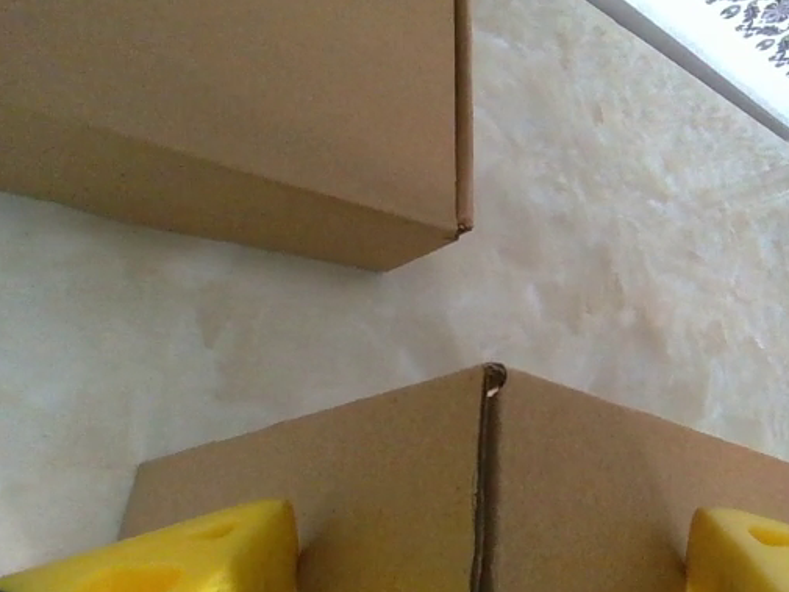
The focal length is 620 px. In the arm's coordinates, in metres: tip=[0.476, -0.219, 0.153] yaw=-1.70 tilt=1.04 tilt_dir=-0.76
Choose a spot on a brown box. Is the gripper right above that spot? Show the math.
Brown box: pixel (496, 516)
Going straight down, the gripper lands at: (493, 535)
Gap right in the image ≈ -0.016 m
Gap up in the image ≈ 0.003 m
Image right, in the arm's axes = (cos(yaw), sin(yaw)) = (cos(-1.70), sin(-1.70)) = (-0.129, -0.992)
Image up, in the arm's axes = (-sin(yaw), cos(yaw)) = (0.992, -0.129)
Move = gap right × image right + gap up × image up = -0.016 × (-0.129, -0.992) + 0.003 × (0.992, -0.129) = (0.005, 0.015) m
Target = tip + move = (0.476, -0.219) + (0.005, 0.015) = (0.481, -0.204) m
Distance to move = √(0.005² + 0.015²) = 0.016 m
Lined up (within 0.02 m)? 0.016 < 0.02, so yes
